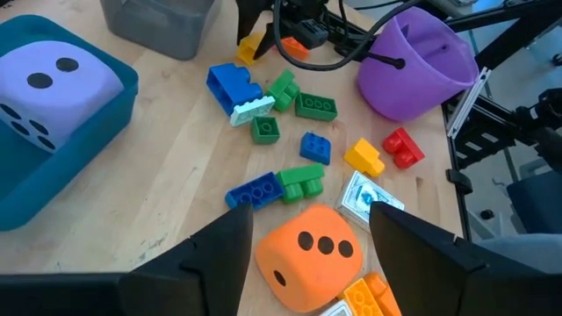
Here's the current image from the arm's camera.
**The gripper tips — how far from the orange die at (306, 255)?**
About 163 mm straight-line.

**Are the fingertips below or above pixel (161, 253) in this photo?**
The fingertips appear above pixel (161, 253) in the photo.

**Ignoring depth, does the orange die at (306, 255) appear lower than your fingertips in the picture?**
Yes.

